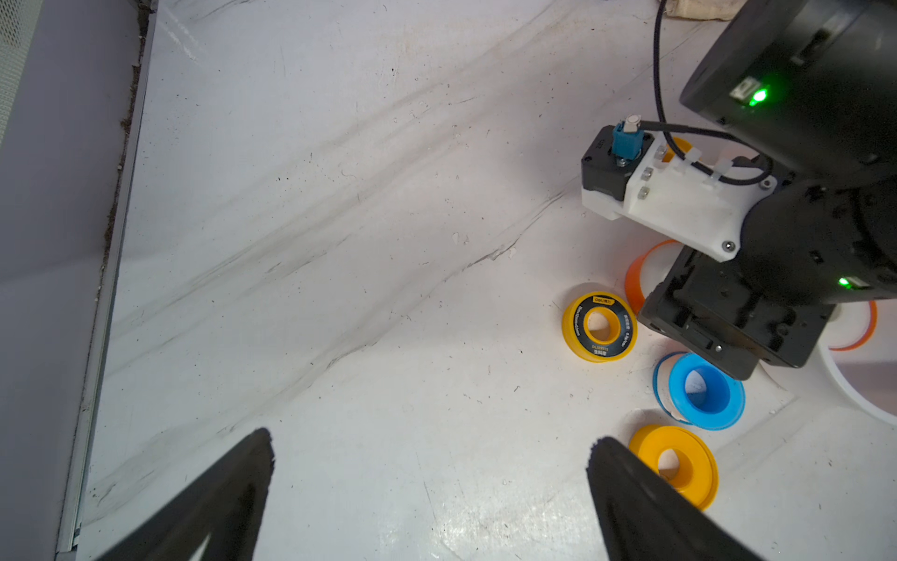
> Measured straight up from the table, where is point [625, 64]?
0.000 m.
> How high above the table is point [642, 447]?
0.019 m.
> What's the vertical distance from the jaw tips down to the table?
0.183 m.
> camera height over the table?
0.287 m.
